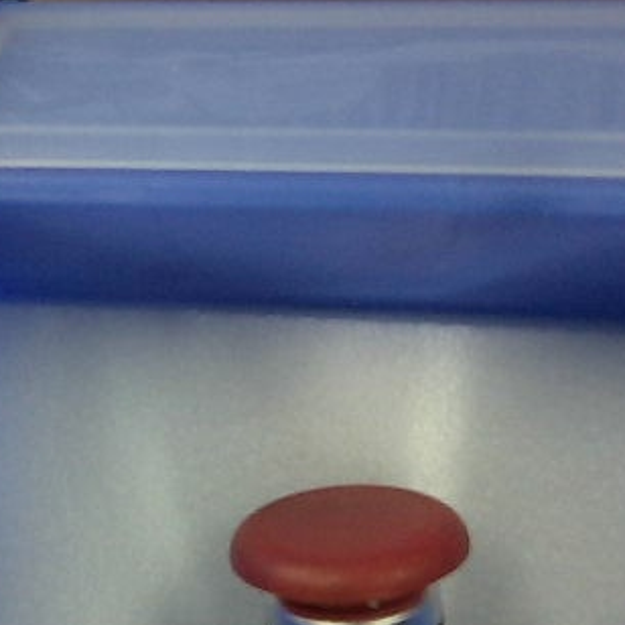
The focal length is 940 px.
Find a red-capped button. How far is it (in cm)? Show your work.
Position in the image: (356, 548)
Edge pixels: (232, 550), (467, 550)
Apparent span = 467 - 232 = 235 px
Real span ≈ 4.3 cm
Depth = focal length · real span / apparent span = 940 · 4.3 / 235 = 17.2 cm
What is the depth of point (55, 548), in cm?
20.9
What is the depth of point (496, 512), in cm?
19.4
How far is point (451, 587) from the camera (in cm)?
19.9
